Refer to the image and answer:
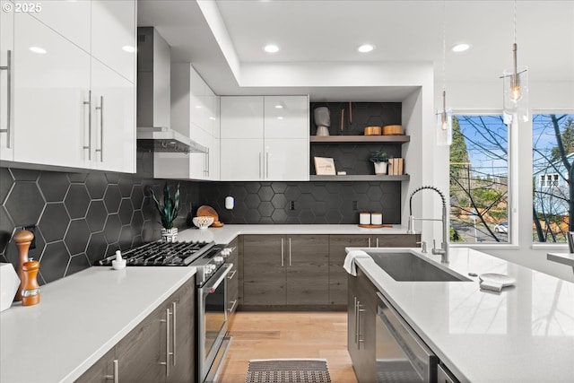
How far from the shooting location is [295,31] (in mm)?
3053

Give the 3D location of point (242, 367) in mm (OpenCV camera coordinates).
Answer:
(-329, 1302, 2674)

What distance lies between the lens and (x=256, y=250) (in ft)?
12.5

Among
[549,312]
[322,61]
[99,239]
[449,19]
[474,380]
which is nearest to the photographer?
[474,380]

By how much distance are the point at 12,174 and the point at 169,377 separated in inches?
43.4

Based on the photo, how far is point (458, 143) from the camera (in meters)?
4.59

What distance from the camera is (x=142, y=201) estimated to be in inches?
110

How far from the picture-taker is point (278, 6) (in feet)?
8.66

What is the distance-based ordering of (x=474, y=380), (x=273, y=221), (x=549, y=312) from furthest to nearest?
(x=273, y=221) → (x=549, y=312) → (x=474, y=380)

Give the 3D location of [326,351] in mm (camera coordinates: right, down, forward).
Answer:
(316, 1294, 2926)

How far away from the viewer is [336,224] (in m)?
4.48

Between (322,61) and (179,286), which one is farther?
(322,61)

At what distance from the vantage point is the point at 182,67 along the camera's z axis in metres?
3.06

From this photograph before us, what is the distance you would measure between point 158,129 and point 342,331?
2403mm

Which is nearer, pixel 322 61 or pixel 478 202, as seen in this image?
pixel 322 61

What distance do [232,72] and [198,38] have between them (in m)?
0.75

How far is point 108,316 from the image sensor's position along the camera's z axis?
4.06ft

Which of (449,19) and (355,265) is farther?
(449,19)

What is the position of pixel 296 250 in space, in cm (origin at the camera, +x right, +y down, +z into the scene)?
(10, 62, 380)

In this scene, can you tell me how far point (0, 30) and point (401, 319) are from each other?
157cm

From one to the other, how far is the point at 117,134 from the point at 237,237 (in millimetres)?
2208

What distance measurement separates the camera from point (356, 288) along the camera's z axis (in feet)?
7.47

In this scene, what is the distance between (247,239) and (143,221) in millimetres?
1251
